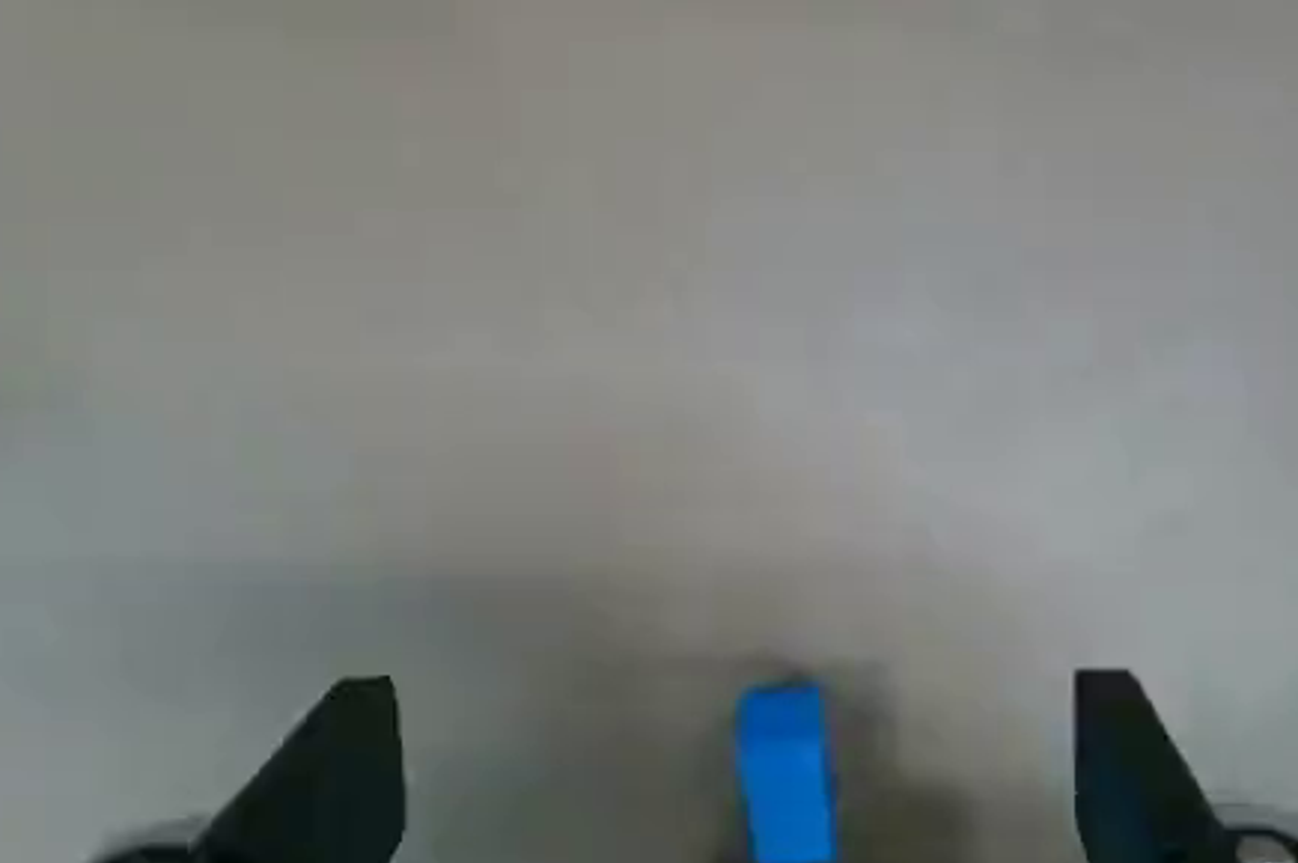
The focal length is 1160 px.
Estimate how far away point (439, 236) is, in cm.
24.4
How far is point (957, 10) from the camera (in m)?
0.231
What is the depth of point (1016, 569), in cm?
27.7
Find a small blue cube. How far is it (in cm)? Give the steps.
Location: (784, 760)
Opposite edges: (741, 782), (829, 774)
Apparent span = √((829 − 741)² + (782 − 774)²) = 88 px
True span ≈ 2.1 cm
Depth = focal length × true span ÷ apparent span = 1160 × 2.1 ÷ 88 = 27.7 cm
